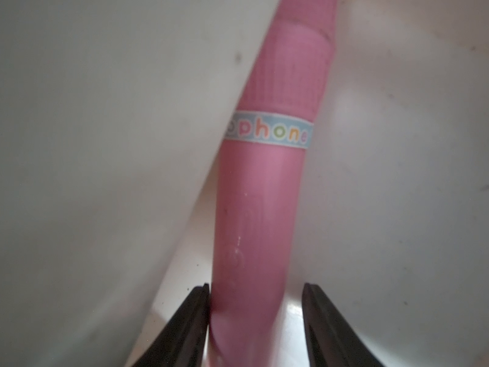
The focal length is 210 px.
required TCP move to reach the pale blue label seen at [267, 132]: Right: 0.5 centimeters, up: 7.1 centimeters, forward: 0.6 centimeters
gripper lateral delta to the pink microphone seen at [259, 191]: Right: 0.3 centimeters
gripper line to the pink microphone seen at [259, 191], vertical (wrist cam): Up: 5.3 centimeters
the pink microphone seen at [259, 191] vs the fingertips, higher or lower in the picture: Higher
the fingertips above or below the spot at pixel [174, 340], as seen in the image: Above
